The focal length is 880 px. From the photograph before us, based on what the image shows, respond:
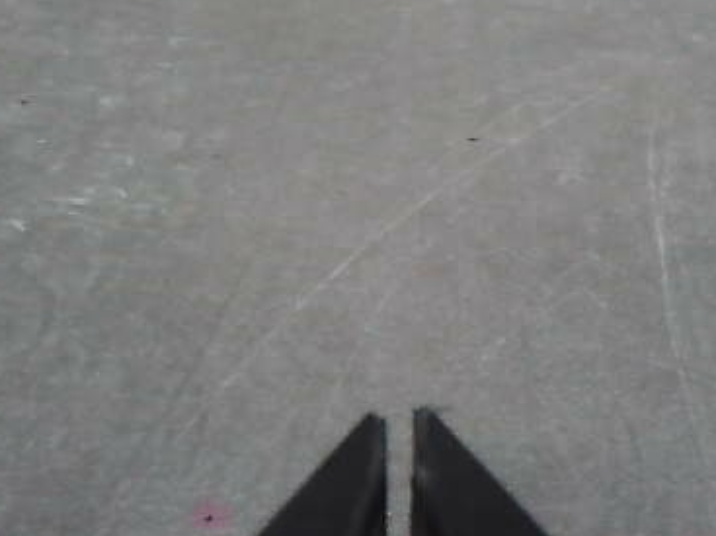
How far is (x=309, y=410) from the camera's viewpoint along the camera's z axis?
0.956ft

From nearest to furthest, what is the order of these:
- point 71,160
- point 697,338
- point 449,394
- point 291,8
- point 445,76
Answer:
point 449,394 → point 697,338 → point 71,160 → point 445,76 → point 291,8

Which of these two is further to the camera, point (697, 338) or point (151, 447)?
point (697, 338)

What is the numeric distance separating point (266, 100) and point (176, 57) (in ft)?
0.235

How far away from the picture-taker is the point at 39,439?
27.4cm

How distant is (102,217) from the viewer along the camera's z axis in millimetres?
370

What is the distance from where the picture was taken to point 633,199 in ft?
1.370

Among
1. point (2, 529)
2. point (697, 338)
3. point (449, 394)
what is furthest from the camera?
point (697, 338)

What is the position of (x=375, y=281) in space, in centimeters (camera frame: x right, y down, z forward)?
(0.7, 0.5, 35.0)

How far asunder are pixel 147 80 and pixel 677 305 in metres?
0.297

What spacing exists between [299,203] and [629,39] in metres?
0.318

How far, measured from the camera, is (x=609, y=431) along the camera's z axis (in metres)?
0.293

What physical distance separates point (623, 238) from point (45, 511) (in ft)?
0.845

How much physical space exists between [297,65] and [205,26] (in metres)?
0.076

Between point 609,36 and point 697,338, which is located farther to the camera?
point 609,36

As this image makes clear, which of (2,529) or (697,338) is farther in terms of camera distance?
(697,338)

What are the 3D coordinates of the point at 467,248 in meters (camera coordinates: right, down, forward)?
(0.047, -0.008, 0.373)

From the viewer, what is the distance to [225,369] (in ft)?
0.996

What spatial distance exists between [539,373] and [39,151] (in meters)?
0.248

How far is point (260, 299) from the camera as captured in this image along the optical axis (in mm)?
335

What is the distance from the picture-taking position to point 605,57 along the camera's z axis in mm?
561

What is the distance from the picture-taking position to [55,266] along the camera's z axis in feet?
1.123

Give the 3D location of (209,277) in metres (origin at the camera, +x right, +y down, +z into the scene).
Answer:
(-0.057, 0.004, 0.343)
